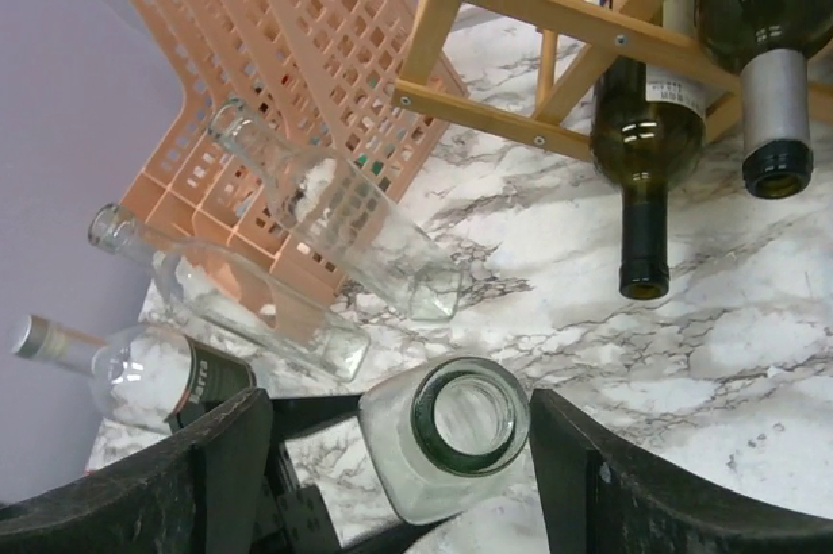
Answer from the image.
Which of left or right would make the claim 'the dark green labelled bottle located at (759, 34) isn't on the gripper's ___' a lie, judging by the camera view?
right

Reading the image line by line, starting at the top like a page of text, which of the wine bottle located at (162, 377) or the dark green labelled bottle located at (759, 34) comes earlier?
the dark green labelled bottle

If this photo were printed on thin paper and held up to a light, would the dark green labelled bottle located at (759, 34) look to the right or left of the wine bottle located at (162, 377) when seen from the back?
left

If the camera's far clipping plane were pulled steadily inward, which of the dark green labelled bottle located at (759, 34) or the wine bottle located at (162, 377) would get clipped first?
the wine bottle

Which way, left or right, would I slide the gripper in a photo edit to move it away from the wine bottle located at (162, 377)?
right

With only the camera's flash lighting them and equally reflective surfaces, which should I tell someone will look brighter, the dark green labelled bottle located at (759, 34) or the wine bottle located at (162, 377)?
the dark green labelled bottle

